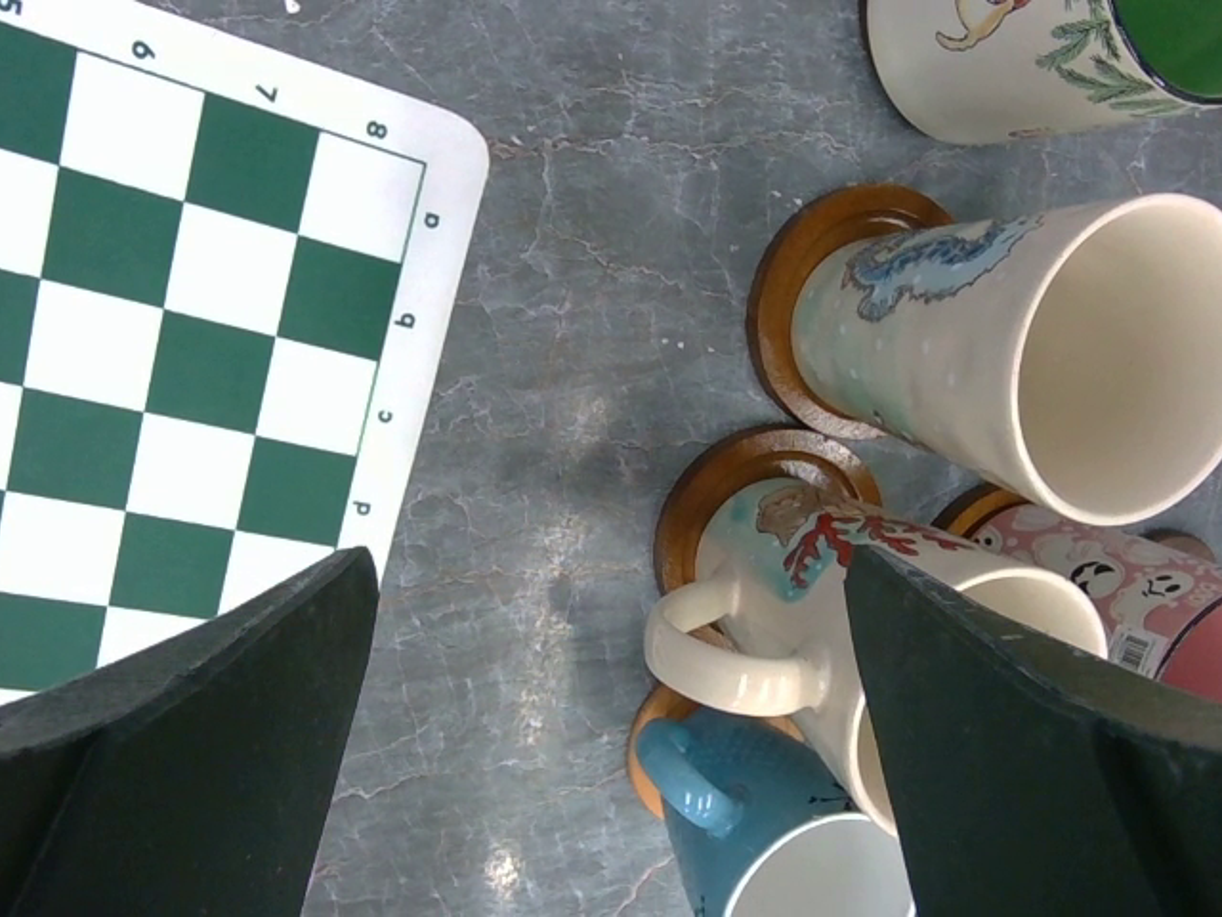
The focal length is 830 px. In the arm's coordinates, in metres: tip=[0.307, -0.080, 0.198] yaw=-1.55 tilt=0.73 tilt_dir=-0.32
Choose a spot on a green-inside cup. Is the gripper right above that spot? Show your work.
Green-inside cup: at (1217, 46)
Where the gripper would land: (474, 417)
Offset right in the picture ≈ 0.232 m
Offset up in the picture ≈ 0.127 m
Picture right, in the arm's axes = (cos(yaw), sin(yaw)) = (cos(-1.55), sin(-1.55)) = (0.021, -1.000)
Picture up, in the arm's axes = (-sin(yaw), cos(yaw)) = (1.000, 0.021)
Move = offset right × picture right + offset up × picture up = 0.232 × (0.021, -1.000) + 0.127 × (1.000, 0.021) = (0.132, -0.229) m
Goal = tip + move = (0.307, -0.080) + (0.132, -0.229) = (0.439, -0.309) m
Distance to move = √(0.132² + (-0.229)²) = 0.264 m
Lined up (within 0.02 m)? 0.264 ≥ 0.02, so no
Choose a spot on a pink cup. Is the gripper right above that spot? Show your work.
Pink cup: at (1211, 631)
Where the gripper would land: (474, 417)
Offset right in the picture ≈ 0.248 m
Offset up in the picture ≈ -0.072 m
Picture right, in the arm's axes = (cos(yaw), sin(yaw)) = (cos(-1.55), sin(-1.55)) = (0.021, -1.000)
Picture up, in the arm's axes = (-sin(yaw), cos(yaw)) = (1.000, 0.021)
Move = offset right × picture right + offset up × picture up = 0.248 × (0.021, -1.000) + (-0.072) × (1.000, 0.021) = (-0.067, -0.250) m
Goal = tip + move = (0.307, -0.080) + (-0.067, -0.250) = (0.240, -0.330) m
Distance to move = √((-0.067)² + (-0.250)²) = 0.259 m
Lined up (within 0.02 m)? 0.259 ≥ 0.02, so no
